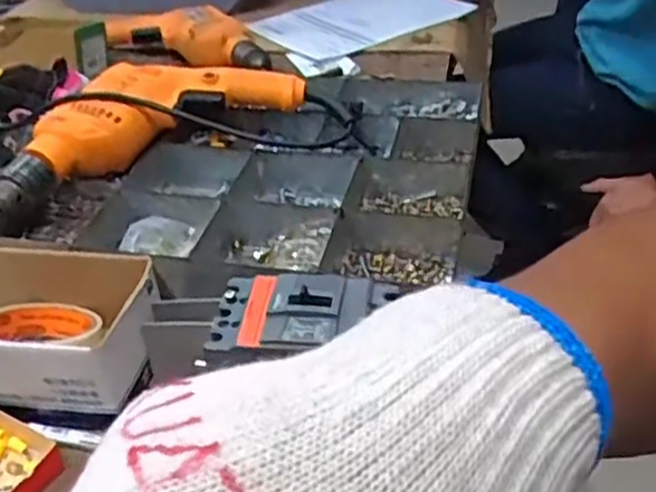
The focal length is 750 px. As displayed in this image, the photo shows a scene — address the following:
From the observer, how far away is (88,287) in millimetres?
580

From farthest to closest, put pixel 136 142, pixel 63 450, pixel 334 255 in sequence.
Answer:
pixel 136 142
pixel 334 255
pixel 63 450

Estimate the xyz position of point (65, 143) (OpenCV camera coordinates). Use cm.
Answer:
(-24.1, -9.4, 69.6)

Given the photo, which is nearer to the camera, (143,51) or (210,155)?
(210,155)

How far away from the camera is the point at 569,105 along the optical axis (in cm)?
120.0

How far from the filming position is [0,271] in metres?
0.58

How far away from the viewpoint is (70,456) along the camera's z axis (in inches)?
19.99

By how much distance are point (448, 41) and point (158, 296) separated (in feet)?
2.12

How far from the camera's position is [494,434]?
0.543 ft

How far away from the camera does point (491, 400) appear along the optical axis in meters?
0.17

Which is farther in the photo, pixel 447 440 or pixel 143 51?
pixel 143 51

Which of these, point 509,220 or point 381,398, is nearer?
point 381,398

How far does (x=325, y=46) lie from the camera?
105.6cm

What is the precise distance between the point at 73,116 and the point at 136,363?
0.28 m

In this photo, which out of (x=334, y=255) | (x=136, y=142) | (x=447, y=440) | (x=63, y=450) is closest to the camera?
(x=447, y=440)

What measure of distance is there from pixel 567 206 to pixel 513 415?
53.16 inches

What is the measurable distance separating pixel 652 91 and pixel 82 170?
0.88 m

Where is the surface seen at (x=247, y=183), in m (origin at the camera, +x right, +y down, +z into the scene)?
(-0.080, -0.061, 0.747)

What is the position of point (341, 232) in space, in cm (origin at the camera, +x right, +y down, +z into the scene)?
(1.2, -1.2, 64.6)

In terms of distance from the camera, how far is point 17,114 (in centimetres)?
81.4

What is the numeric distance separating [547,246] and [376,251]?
3.320 feet

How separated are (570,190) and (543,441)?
1.29m

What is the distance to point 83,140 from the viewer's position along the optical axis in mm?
686
